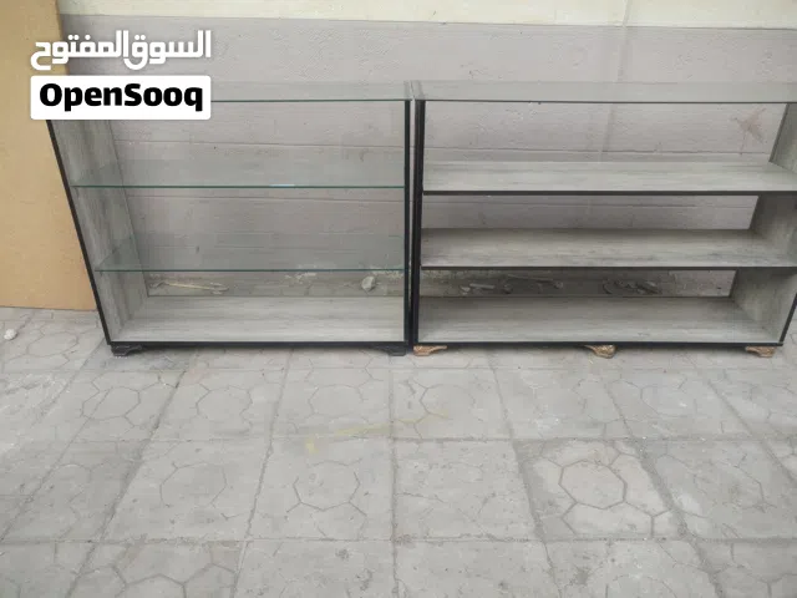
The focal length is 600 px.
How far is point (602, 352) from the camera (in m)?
2.377
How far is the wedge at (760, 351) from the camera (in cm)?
241.6
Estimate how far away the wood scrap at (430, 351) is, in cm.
242.0
